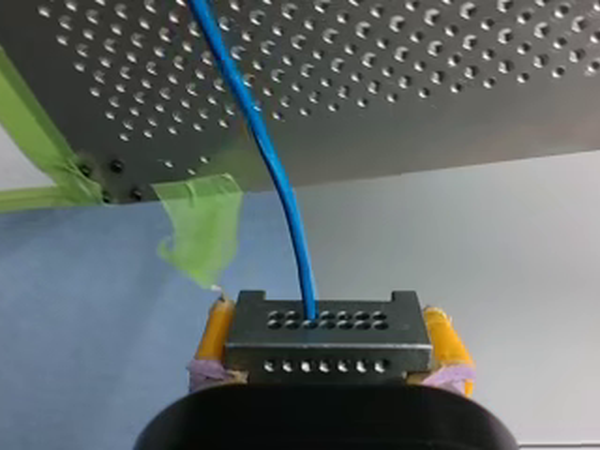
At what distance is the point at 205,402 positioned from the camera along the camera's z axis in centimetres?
9.0

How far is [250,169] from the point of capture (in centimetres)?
43.5

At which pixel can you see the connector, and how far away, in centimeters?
(325,347), 11.8 centimeters

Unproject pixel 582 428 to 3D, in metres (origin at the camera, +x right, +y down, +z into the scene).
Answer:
(0.349, 0.252, 0.683)

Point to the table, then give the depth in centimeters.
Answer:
(484, 75), 34.9 centimeters

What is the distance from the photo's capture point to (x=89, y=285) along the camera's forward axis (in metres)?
0.647

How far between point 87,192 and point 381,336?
41.1cm

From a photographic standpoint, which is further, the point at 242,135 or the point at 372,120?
the point at 242,135

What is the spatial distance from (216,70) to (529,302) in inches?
17.28

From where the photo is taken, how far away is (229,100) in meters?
0.390

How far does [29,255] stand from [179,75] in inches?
14.20

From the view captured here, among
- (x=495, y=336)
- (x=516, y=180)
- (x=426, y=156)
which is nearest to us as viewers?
(x=426, y=156)

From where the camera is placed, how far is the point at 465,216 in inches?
20.40

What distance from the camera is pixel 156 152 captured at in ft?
1.430

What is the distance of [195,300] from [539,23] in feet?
1.518

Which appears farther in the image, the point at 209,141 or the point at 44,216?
the point at 44,216

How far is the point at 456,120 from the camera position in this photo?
0.377m

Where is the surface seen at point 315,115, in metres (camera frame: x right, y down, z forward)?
(0.011, -0.075, 0.389)

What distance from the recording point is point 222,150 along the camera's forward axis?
425 millimetres
